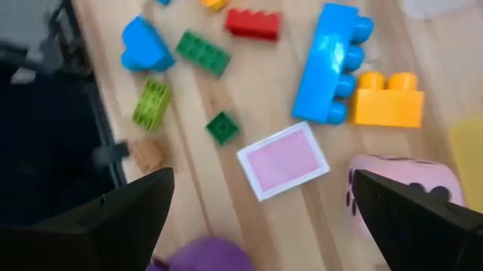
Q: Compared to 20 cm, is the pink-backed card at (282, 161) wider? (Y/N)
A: N.
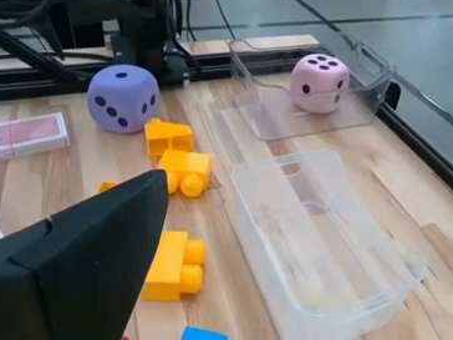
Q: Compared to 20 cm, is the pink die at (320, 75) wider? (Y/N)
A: N.
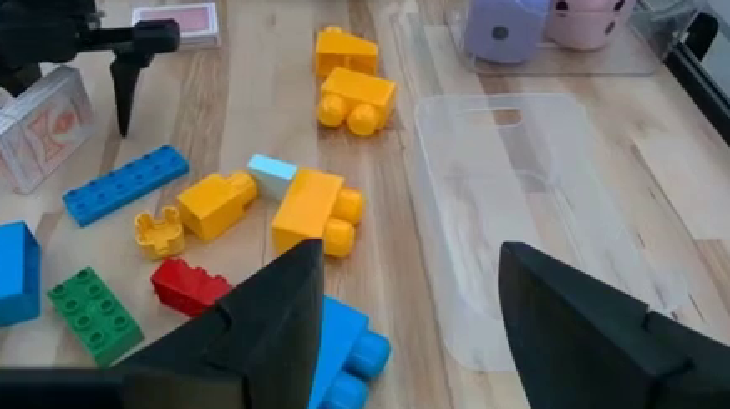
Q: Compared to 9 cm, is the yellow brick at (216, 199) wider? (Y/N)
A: N.
